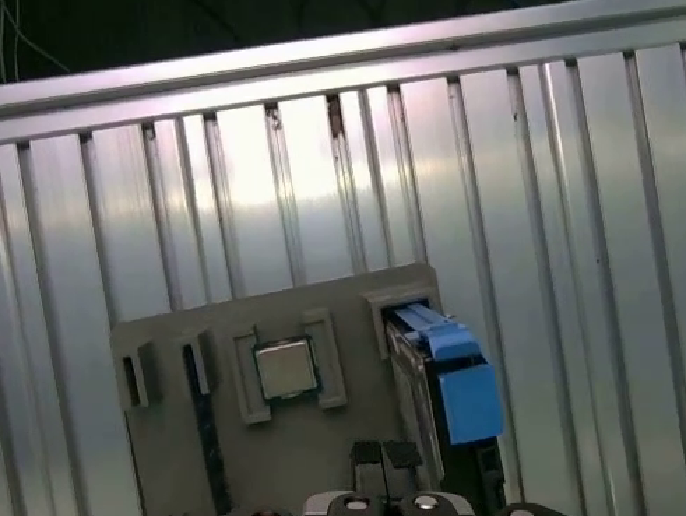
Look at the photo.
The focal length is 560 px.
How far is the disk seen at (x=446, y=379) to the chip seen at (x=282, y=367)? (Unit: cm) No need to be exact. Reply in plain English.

They're about 16 cm apart.

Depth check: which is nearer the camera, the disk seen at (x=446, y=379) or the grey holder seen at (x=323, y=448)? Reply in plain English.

Closer: the disk

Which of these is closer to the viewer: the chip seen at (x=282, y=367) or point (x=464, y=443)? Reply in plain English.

Point (x=464, y=443), I think.

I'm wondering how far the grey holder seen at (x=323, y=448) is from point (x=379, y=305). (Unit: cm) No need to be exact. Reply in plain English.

Roughly 11 cm in a straight line.

